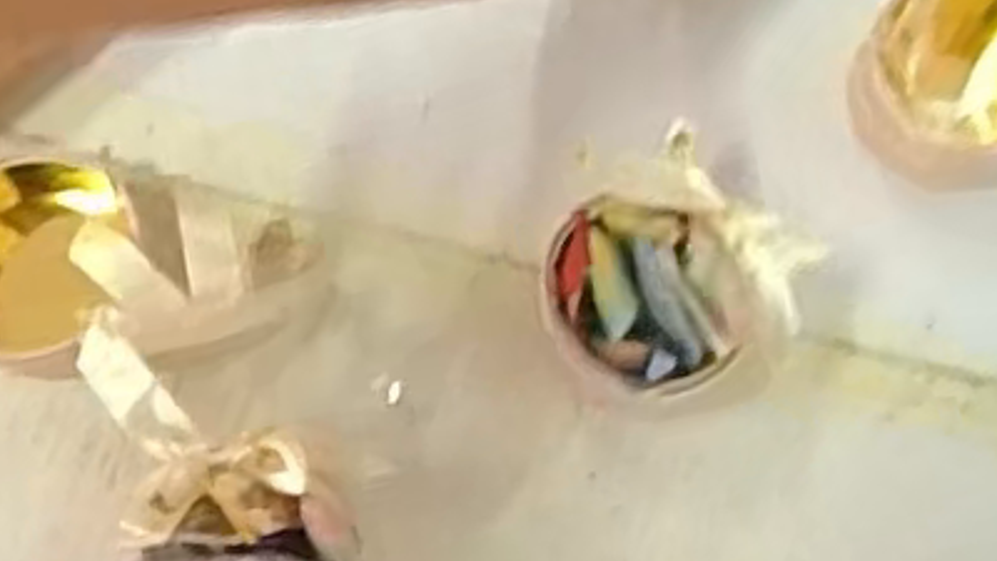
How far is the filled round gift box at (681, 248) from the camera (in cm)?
55.1
